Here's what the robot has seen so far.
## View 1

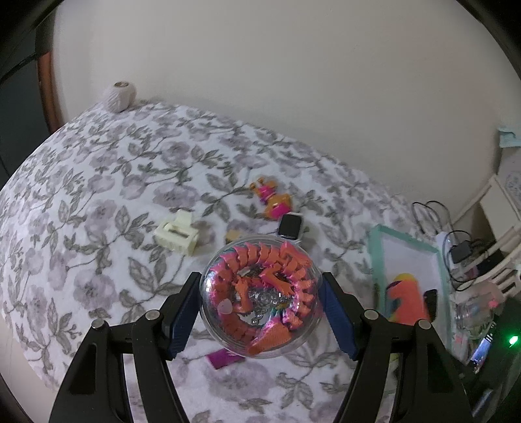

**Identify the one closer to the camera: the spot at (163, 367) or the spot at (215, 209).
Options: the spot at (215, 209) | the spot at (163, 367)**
the spot at (163, 367)

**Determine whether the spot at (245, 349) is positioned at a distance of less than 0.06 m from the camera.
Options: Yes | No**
No

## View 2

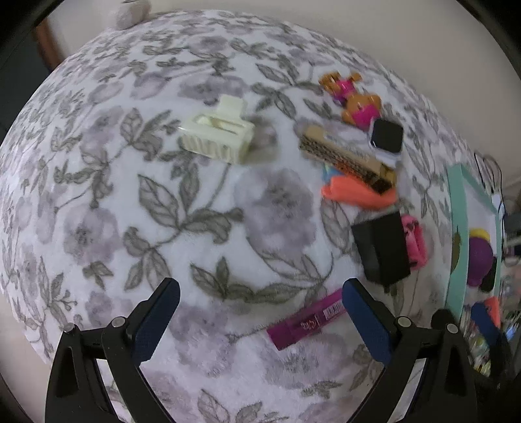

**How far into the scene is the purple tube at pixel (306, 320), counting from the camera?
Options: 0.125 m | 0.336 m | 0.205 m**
0.125 m

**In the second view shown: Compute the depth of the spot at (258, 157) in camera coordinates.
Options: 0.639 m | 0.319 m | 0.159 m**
0.159 m

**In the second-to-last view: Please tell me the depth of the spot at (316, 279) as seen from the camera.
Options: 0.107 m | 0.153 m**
0.107 m

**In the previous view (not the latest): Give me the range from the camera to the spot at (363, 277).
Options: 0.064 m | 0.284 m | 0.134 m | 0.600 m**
0.284 m

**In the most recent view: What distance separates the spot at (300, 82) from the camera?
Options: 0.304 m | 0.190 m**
0.190 m

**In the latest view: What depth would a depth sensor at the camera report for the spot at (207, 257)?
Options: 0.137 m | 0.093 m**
0.137 m

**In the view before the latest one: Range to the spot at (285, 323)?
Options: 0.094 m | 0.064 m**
0.094 m

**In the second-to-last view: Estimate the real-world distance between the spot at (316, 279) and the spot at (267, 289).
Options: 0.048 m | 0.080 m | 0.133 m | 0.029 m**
0.029 m

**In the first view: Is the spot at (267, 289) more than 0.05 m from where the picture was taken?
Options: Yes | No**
Yes

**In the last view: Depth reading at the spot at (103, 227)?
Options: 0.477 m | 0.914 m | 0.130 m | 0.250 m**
0.130 m

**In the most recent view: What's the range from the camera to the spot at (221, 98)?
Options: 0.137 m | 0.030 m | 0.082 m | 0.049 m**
0.137 m

